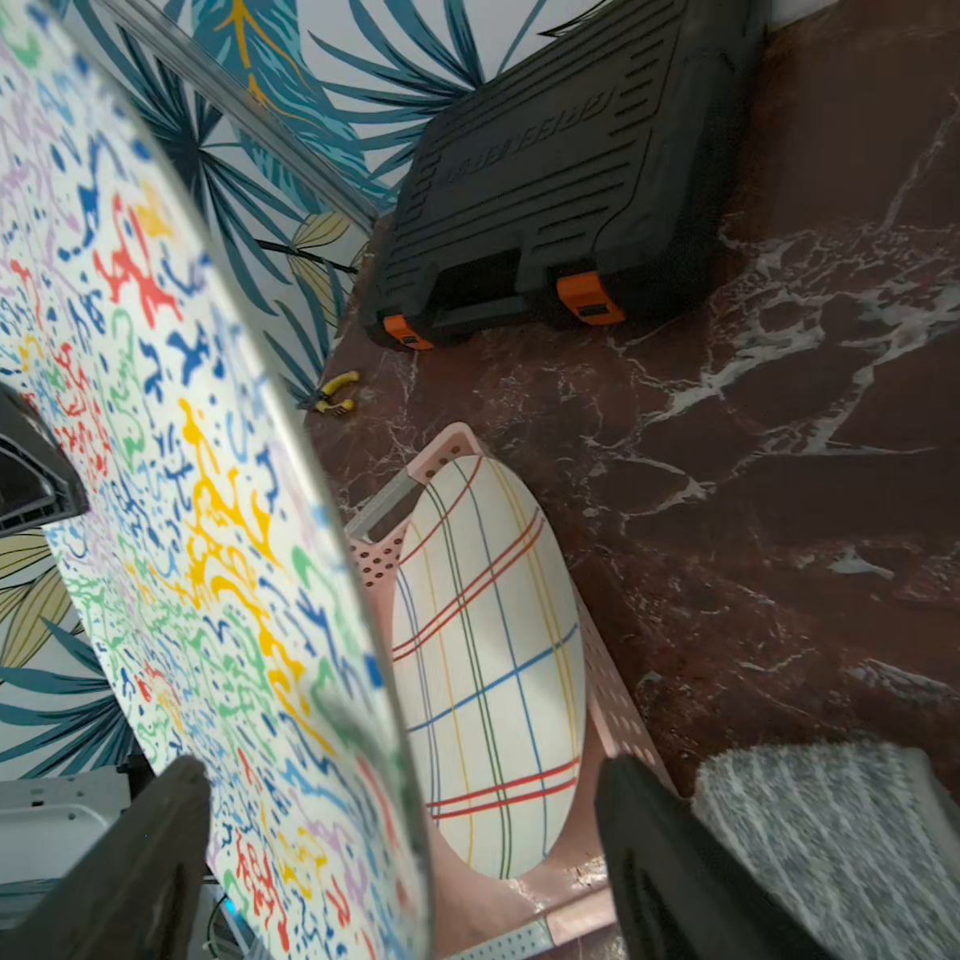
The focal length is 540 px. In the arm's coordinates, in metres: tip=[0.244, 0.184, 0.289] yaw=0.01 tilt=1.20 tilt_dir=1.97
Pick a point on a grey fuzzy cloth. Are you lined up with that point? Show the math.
Grey fuzzy cloth: at (844, 827)
Where the gripper would land if it went straight down: (781, 827)
Gap right in the picture ~ 0.024 m
Gap up in the picture ~ 0.000 m
Picture right, in the arm's axes = (cos(yaw), sin(yaw)) = (cos(0.01), sin(0.01)) = (1.000, 0.010)
Picture up, in the arm's axes = (-sin(yaw), cos(yaw)) = (-0.010, 1.000)
Move = gap right * picture right + gap up * picture up = 0.024 * (1.000, 0.010) + 0.000 * (-0.010, 1.000) = (0.024, 0.000) m
Target = tip + move = (0.244, 0.184) + (0.024, 0.000) = (0.268, 0.184) m
Length of the move = sqrt(0.024**2 + 0.000**2) = 0.024 m
Lined up (within 0.02 m)? 0.024 >= 0.02, so no
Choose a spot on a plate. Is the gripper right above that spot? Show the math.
Plate: at (486, 613)
Where the gripper would land if it went straight down: (781, 827)
Gap right in the picture ~ -0.134 m
Gap up in the picture ~ 0.117 m
Picture right, in the arm's axes = (cos(yaw), sin(yaw)) = (cos(0.01), sin(0.01)) = (1.000, 0.010)
Picture up, in the arm's axes = (-sin(yaw), cos(yaw)) = (-0.010, 1.000)
Move = gap right * picture right + gap up * picture up = -0.134 * (1.000, 0.010) + 0.117 * (-0.010, 1.000) = (-0.135, 0.116) m
Target = tip + move = (0.244, 0.184) + (-0.135, 0.116) = (0.109, 0.300) m
Length of the move = sqrt((-0.135)**2 + 0.116**2) = 0.178 m
Lined up (within 0.02 m)? 0.178 >= 0.02, so no
